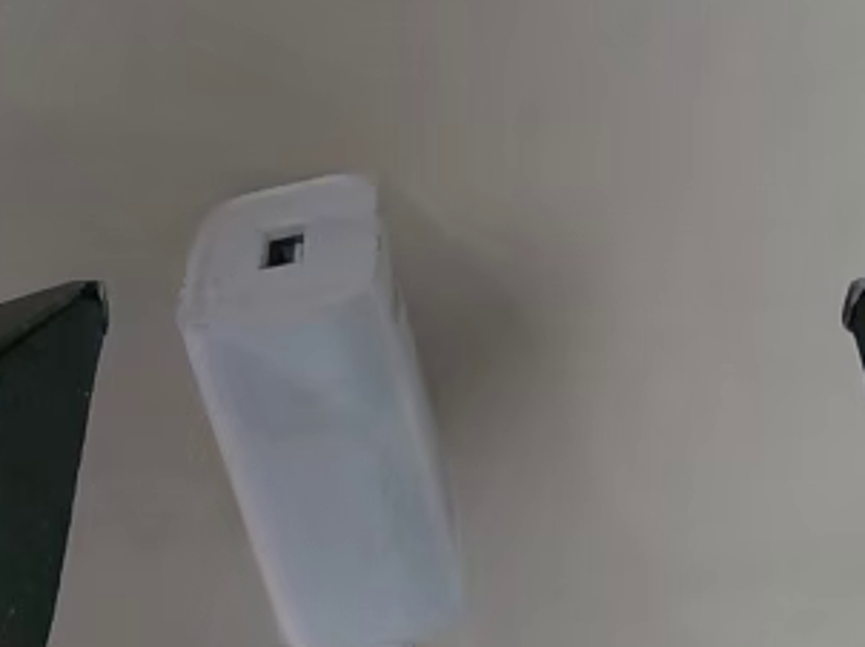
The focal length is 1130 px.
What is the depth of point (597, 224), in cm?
14.9
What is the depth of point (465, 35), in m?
0.138
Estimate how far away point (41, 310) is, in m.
0.091
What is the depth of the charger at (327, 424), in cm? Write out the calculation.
Physical span ≈ 2.3 cm
Opposite edges: (222, 450), (426, 400)
Apparent span = sqrt((426 - 222)^2 + (450 - 400)^2) = 210 px
Depth = focal length * physical span / apparent span = 1130 * 2.3 / 210 = 12.4 cm
